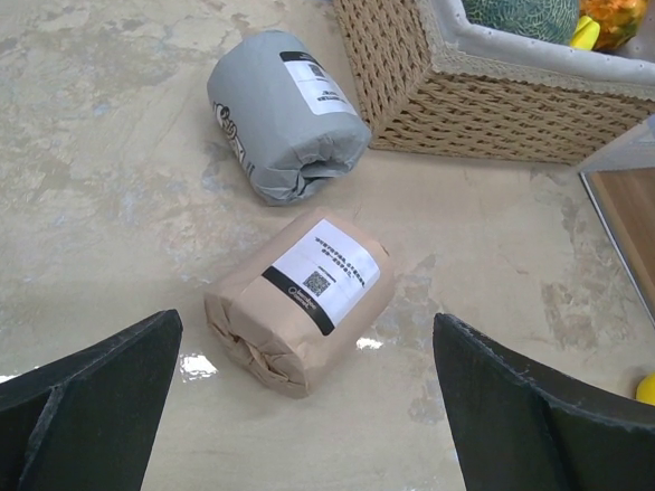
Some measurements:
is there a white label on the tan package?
Yes, the tan package has a white label on it.
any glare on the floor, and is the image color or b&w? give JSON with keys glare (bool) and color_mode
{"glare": true, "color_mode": "color"}
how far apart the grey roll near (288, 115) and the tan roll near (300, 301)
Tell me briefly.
15.8 centimeters or so.
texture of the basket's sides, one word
woven
